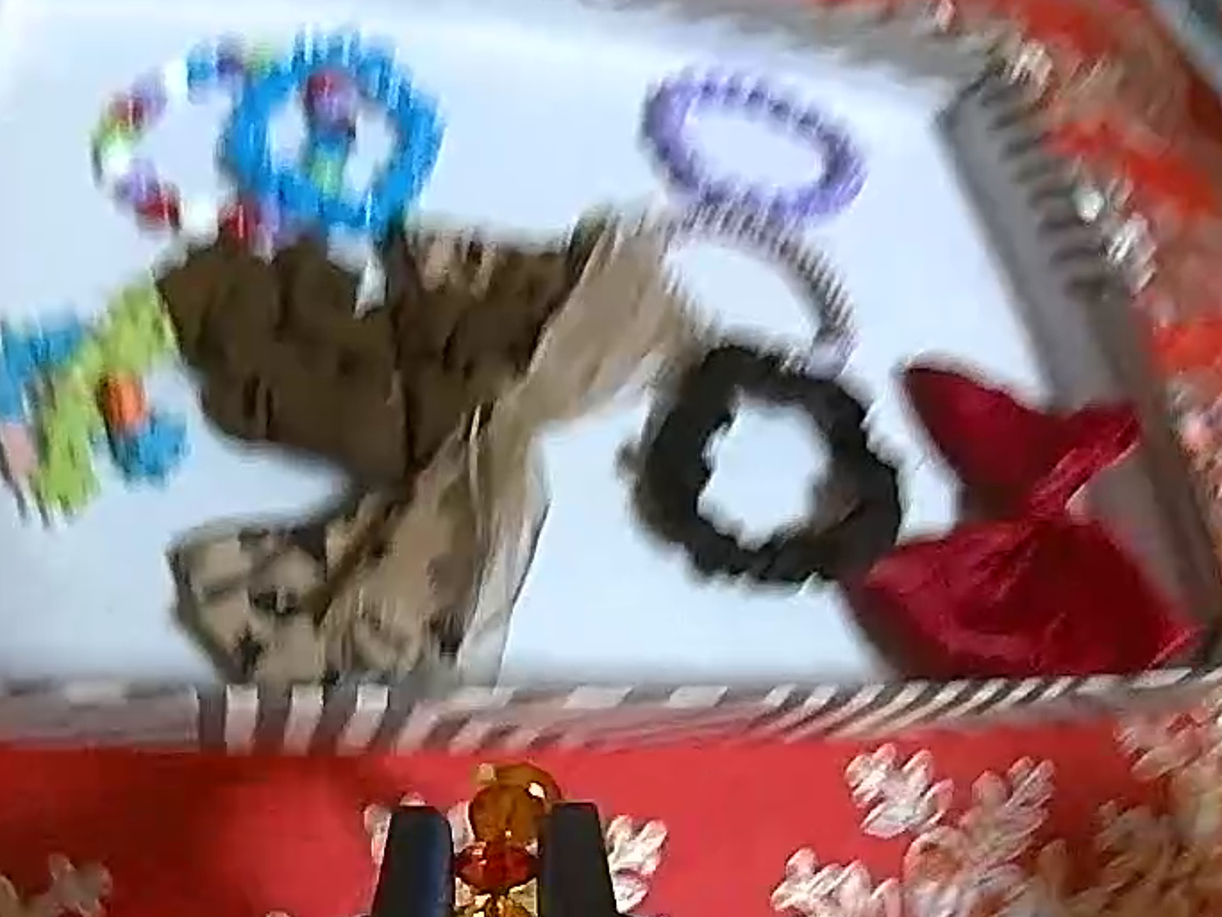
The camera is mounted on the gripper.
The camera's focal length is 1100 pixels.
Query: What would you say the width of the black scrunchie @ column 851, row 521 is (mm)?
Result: roughly 62 millimetres
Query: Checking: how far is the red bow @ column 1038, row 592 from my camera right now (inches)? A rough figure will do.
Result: roughly 10 inches
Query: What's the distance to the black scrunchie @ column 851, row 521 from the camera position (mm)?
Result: roughly 243 millimetres
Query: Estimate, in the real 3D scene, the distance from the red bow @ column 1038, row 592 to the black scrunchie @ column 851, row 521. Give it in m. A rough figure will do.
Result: roughly 0.05 metres
